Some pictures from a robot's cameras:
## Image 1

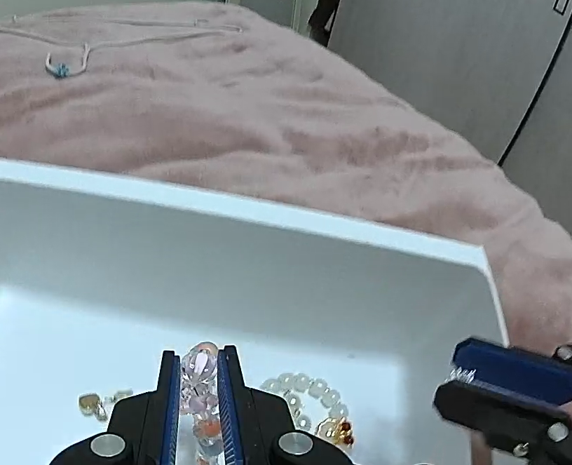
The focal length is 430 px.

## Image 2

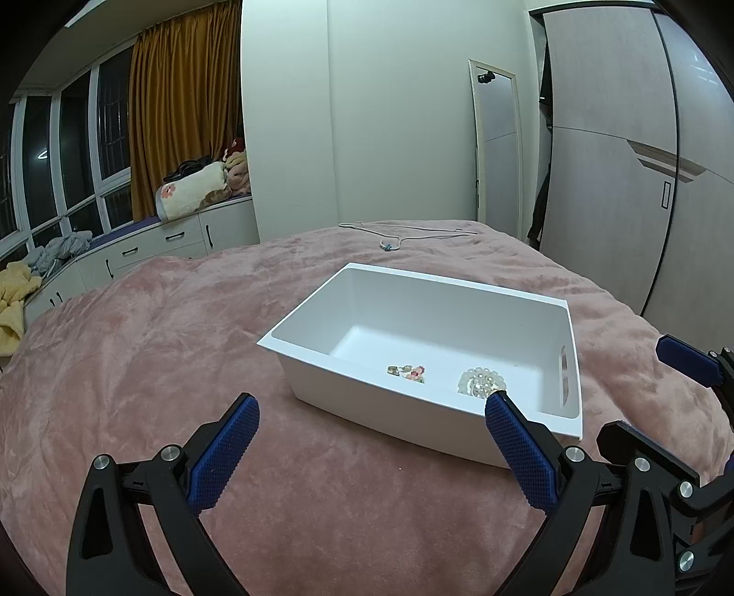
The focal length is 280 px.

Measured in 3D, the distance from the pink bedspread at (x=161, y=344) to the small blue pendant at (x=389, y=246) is 49.3 centimeters.
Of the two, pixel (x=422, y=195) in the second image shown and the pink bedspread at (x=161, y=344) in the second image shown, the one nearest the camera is the pink bedspread at (x=161, y=344) in the second image shown.
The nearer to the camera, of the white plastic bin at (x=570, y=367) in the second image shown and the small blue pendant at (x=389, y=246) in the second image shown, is the white plastic bin.
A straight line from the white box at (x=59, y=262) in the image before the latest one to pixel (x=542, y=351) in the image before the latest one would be 34.8 centimeters long.
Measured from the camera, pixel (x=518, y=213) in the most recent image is 157.3 centimeters away.
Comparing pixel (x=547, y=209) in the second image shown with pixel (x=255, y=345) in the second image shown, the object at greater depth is pixel (x=547, y=209) in the second image shown.
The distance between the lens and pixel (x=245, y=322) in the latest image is 43.0 centimeters.
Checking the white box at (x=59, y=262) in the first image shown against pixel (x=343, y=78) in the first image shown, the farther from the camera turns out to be pixel (x=343, y=78) in the first image shown.
